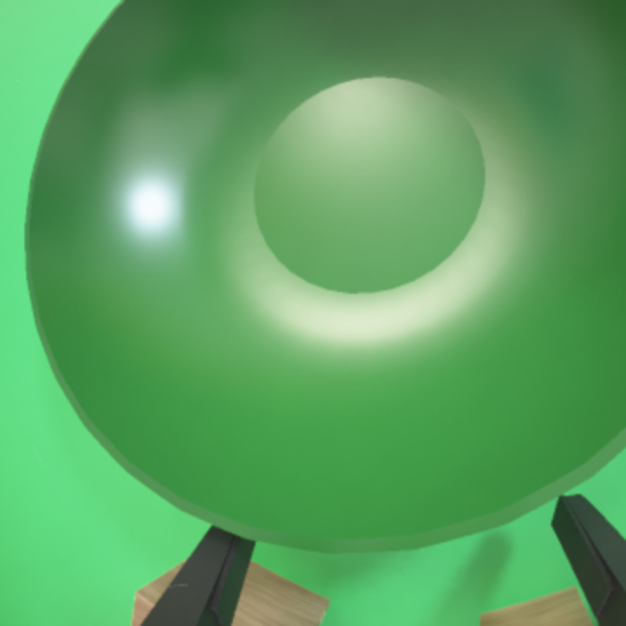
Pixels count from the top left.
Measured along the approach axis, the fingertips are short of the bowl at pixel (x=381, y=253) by 0.050 m.
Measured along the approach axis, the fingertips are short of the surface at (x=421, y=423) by 0.008 m.
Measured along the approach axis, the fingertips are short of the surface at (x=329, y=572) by 0.018 m.
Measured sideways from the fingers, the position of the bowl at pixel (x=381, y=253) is 0.006 m to the left.
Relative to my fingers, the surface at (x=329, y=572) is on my left.
